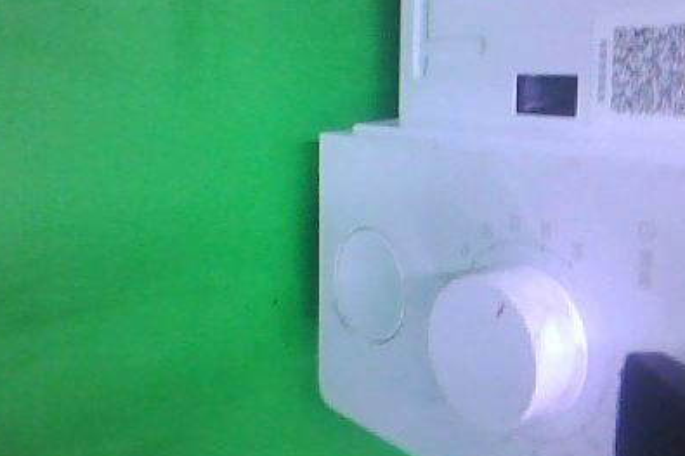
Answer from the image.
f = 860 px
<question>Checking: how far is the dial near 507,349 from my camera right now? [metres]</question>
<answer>0.20 metres</answer>
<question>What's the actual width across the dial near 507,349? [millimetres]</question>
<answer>37 millimetres</answer>
